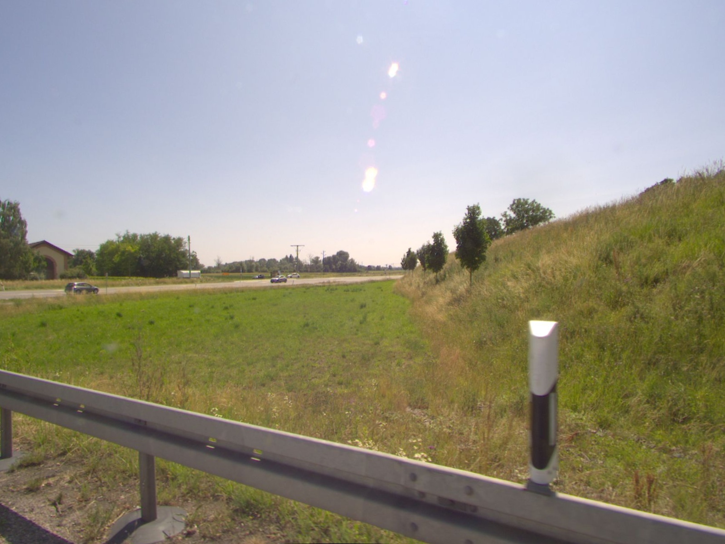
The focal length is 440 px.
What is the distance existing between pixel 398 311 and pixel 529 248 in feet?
42.3

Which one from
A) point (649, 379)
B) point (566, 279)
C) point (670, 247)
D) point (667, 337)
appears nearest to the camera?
point (649, 379)

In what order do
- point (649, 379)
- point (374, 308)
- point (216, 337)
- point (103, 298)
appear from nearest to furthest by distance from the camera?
1. point (649, 379)
2. point (216, 337)
3. point (374, 308)
4. point (103, 298)

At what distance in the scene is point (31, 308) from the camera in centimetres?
3685

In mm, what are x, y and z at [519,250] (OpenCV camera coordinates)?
(10134, -1342, 29639)

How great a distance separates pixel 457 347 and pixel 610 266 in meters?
5.88

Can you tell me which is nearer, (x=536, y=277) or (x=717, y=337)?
(x=717, y=337)

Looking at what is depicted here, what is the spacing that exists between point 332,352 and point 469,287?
1298cm

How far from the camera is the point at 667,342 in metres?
10.6

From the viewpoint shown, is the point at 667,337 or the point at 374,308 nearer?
the point at 667,337

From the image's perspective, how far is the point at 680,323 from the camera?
10.7 meters

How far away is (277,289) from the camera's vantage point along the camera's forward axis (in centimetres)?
7573

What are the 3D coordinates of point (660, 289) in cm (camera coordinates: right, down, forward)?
(838, 47, 1310)

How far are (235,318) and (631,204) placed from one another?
2494 centimetres

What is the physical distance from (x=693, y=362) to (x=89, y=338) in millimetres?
24687

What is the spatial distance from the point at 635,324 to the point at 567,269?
563 cm

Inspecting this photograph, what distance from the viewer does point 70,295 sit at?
144 ft

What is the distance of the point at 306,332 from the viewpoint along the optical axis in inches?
995

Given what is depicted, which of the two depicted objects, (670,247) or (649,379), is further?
(670,247)

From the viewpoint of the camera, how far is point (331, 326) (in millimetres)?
28166

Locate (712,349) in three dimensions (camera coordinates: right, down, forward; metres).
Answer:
(7.25, 1.55, 9.72)

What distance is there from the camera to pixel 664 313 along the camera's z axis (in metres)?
11.6

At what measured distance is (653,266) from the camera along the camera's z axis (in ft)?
46.2
